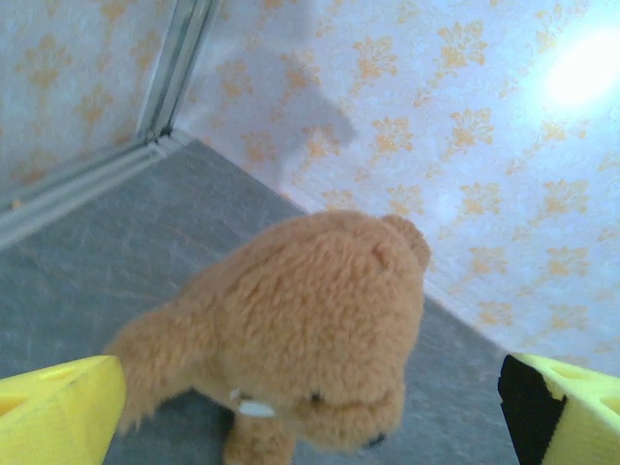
point-to-point distance the point at 108,384–the point at 208,360 (centimeters):
9.0
greater camera distance (the point at 410,218, the point at 208,360):
point at 410,218
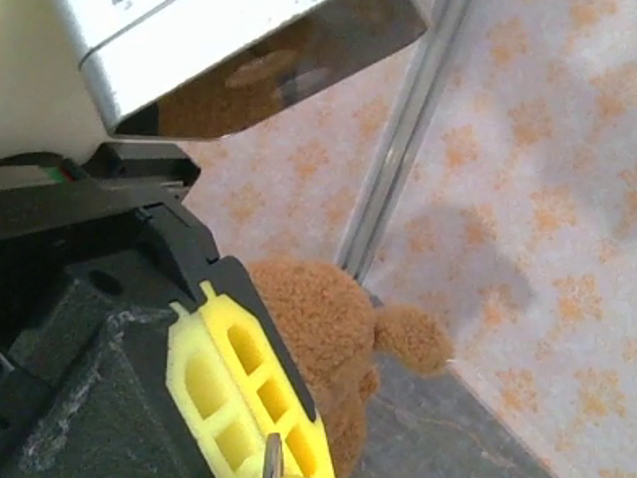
point-to-point distance the point at 584,29–the point at 495,365 (centimeters):
36.0
greater camera distance (the point at 584,29, the point at 357,373):
point at 584,29
